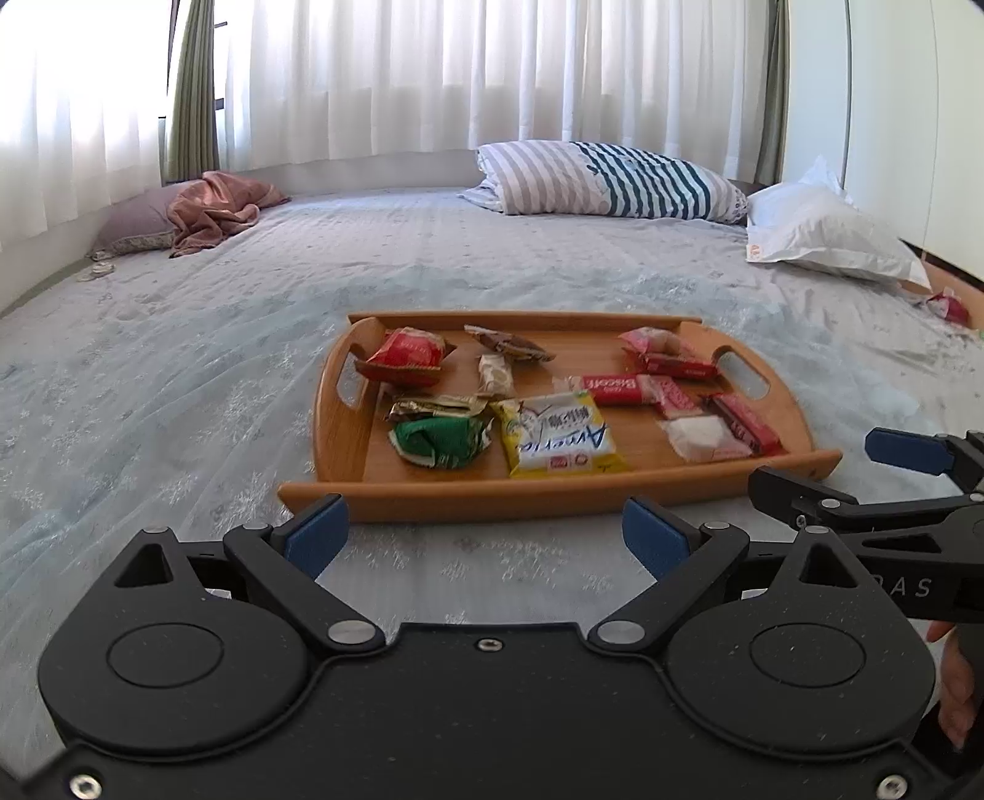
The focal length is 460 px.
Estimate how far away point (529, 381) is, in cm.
37.8
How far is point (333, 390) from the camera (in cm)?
30.2
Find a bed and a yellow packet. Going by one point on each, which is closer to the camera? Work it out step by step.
Bed: at (185, 381), depth ≈ 34.1 cm
Yellow packet: at (559, 434), depth ≈ 29.3 cm
Compare the depths: 29.3 < 34.1
Closer: yellow packet
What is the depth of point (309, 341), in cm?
42.8
